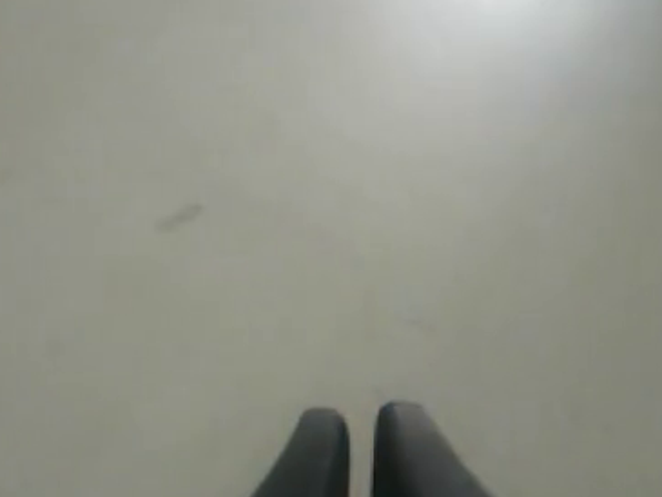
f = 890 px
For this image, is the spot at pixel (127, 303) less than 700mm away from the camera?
Yep.
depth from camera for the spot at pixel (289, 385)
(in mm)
358mm.
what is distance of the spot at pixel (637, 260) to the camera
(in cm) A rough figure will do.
About 48cm from the camera.
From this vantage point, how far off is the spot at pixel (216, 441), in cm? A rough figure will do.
The spot at pixel (216, 441) sits about 33cm away.
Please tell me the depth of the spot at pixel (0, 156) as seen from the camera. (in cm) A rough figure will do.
Roughly 36cm.
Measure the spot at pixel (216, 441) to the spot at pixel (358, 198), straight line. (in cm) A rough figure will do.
Around 14cm, point to point.
